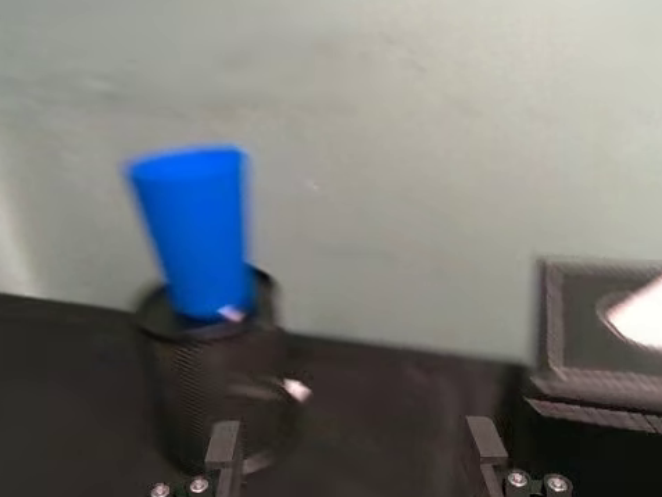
Prompt: Depth estimate for the blue cup seen at x=196, y=236, please.
Response: About 0.271 m from the camera.

Prompt: What's the camera depth reading for pixel x=218, y=3?
Response: I'd say 0.652 m.

Prompt: What distance is pixel x=342, y=295 from the camera at?
Response: The depth is 0.754 m.

Prompt: How far does the camera sit from pixel x=243, y=394?
Response: Close to 0.299 m.

Prompt: Who is nearer to the camera, pixel x=160, y=99 or pixel x=401, y=45?
Response: Pixel x=401, y=45 is the nearer one.

Prompt: Is it pixel x=643, y=414 or pixel x=403, y=193 that's closer to the camera?
Response: That would be pixel x=643, y=414.

